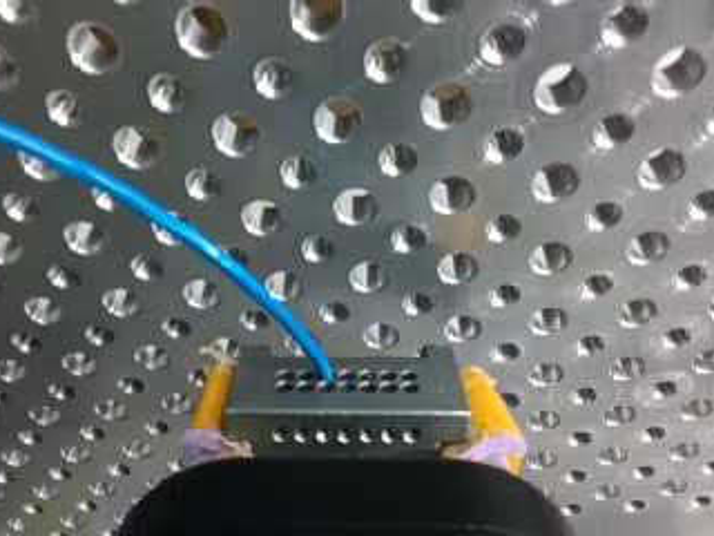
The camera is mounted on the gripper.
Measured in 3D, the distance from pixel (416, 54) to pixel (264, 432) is 0.070 m.
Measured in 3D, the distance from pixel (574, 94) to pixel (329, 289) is 0.067 m.
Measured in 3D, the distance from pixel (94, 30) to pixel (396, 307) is 0.086 m.
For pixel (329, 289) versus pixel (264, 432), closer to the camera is pixel (264, 432).
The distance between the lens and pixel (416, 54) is 0.118 m.
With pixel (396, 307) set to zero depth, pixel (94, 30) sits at -0.041 m.
